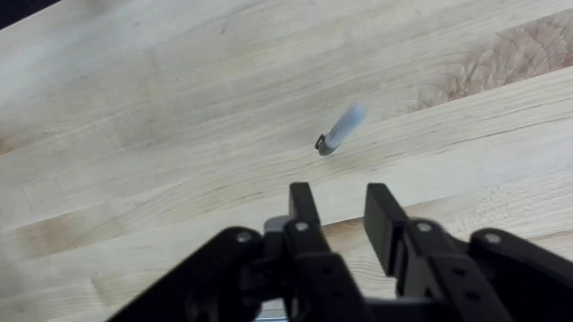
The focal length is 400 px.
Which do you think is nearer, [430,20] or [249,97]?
[430,20]

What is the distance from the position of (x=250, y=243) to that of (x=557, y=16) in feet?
1.04

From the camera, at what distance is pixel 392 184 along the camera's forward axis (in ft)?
1.24

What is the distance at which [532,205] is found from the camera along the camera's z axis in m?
0.36

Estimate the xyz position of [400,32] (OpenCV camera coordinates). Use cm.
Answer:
(9.1, -10.3, 33.3)

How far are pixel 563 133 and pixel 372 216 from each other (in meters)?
0.26

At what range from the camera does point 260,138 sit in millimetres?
380

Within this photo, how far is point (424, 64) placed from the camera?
338 mm

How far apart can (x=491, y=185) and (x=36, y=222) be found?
0.48m

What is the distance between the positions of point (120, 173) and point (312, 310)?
37.7 centimetres

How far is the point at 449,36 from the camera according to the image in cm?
32.9

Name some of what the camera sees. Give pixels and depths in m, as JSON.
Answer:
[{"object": "marker", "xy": [344, 129], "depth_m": 0.355}]

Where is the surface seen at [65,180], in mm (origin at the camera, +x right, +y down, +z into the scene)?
(-241, 22, 430)

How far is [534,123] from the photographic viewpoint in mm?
341

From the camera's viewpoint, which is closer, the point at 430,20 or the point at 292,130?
the point at 430,20

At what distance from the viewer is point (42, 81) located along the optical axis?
1.291 ft

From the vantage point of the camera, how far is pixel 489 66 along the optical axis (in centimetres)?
33.2

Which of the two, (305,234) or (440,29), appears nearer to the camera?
(305,234)
